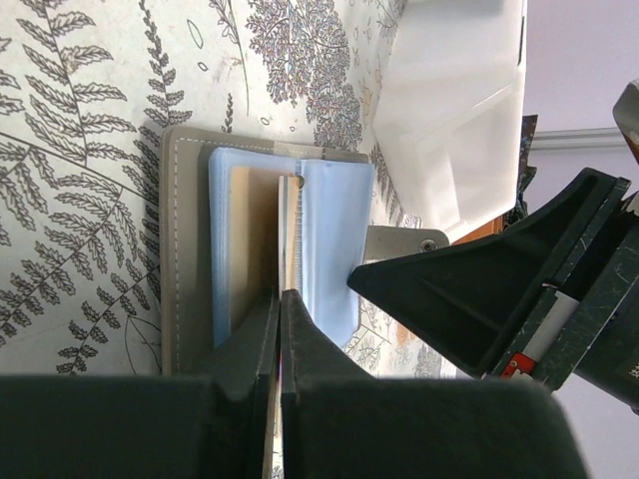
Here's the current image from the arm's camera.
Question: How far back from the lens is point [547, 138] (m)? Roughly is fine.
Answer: 0.84 metres

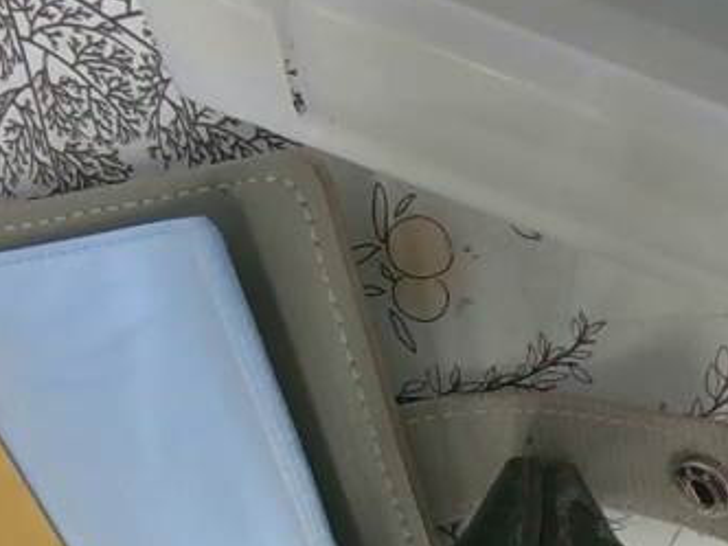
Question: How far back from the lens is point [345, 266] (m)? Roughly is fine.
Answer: 0.15 metres

